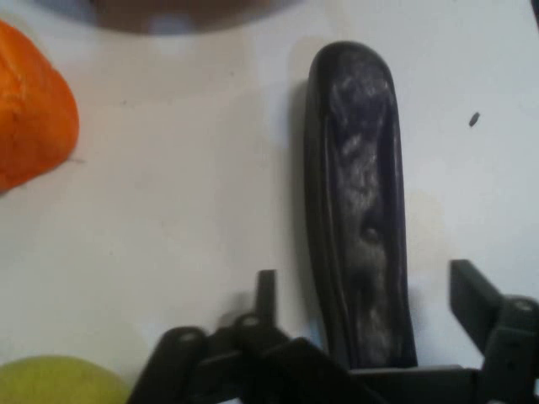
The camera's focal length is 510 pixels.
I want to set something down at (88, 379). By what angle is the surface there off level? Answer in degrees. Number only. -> 76
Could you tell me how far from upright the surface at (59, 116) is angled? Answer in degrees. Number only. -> 9
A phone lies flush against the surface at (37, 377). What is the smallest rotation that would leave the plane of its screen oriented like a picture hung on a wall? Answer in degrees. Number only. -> 25
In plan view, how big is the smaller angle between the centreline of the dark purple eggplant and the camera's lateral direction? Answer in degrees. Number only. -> 89
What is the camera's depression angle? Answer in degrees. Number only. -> 76
